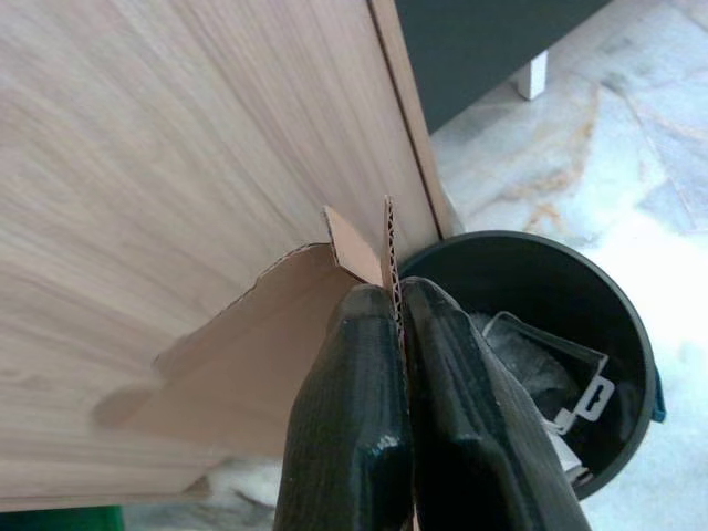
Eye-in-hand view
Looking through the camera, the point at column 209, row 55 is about 257 millimeters away.
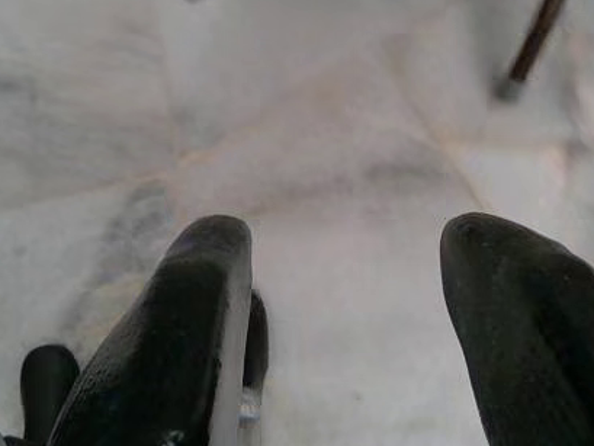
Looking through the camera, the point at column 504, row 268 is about 80 millimeters away.
